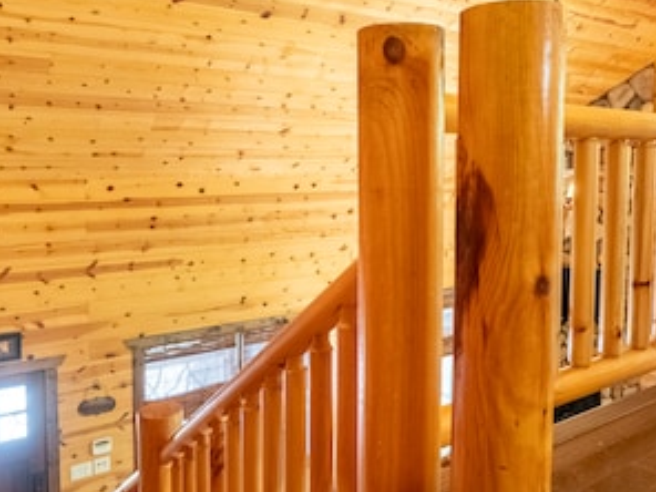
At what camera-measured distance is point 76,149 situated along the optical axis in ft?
13.3

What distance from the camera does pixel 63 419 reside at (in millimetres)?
4871

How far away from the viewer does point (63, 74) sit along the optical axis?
3.68 meters

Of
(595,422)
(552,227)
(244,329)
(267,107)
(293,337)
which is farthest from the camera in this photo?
(244,329)

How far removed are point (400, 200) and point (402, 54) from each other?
26 centimetres

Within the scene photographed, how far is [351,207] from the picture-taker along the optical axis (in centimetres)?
544

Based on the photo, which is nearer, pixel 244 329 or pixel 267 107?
pixel 267 107

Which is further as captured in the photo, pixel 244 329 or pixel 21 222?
pixel 244 329

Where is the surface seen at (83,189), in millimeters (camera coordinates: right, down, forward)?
(-1491, -344, 4258)

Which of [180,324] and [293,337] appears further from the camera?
[180,324]

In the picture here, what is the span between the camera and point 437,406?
1.33 metres

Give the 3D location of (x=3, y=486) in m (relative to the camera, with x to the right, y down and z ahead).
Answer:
(-2.31, 1.73, 4.96)

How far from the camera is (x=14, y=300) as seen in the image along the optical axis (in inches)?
175

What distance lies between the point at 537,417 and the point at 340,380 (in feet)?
1.43

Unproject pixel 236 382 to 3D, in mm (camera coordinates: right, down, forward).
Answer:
(-224, 338, 1690)

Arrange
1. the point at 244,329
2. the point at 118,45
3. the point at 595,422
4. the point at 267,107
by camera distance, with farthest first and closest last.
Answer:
the point at 244,329 > the point at 267,107 > the point at 118,45 > the point at 595,422

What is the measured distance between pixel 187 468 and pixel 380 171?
1.24 m

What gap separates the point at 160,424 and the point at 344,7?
110 inches

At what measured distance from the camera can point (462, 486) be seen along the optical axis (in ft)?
3.85

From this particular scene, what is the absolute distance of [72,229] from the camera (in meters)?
4.37

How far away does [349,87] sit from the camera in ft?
15.1

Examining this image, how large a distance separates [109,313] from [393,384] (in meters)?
3.90

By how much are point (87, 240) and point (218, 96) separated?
1.27 m
